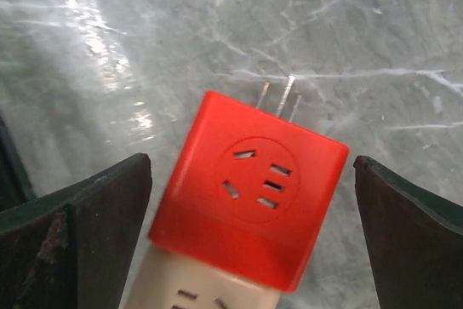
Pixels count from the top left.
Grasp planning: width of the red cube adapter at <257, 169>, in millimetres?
Approximately 58mm.

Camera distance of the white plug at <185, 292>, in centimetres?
The depth is 14.1cm.

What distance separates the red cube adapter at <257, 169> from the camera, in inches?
Looks like 5.3in.

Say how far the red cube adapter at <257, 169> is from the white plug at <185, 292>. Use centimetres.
5.6cm

